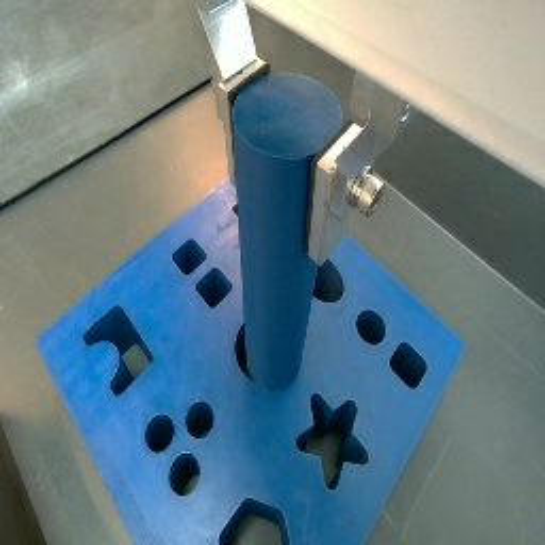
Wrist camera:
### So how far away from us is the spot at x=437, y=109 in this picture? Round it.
roughly 0.07 m

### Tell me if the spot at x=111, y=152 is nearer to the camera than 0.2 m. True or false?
false

